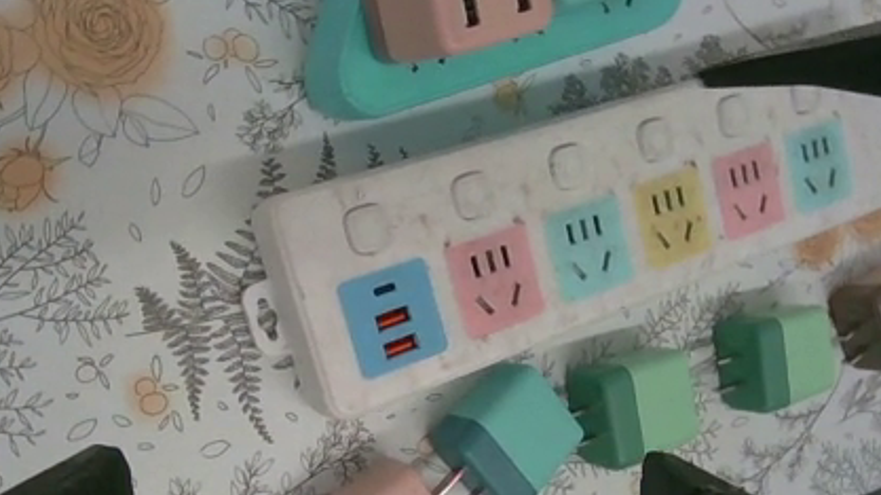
Compare the white power strip and the green plug at (774, 358). Which is longer in real life?
white power strip
which way does the white power strip need to move to get to the green plug at (774, 358)? left or right?
right
Reply with right or left: which side of the pink plug at (470, 1) is the green plug at (774, 358) on in the image?
right
Benchmarked against the green plug at (774, 358), is the pink plug at (470, 1) farther or closer from the viewer's standpoint?
closer
To head to the pink plug at (470, 1), should the white power strip move down or up in the image?
up
The green plug at (774, 358) won't move. To reach it, does the pink plug at (470, 1) go up or down in the image?
down
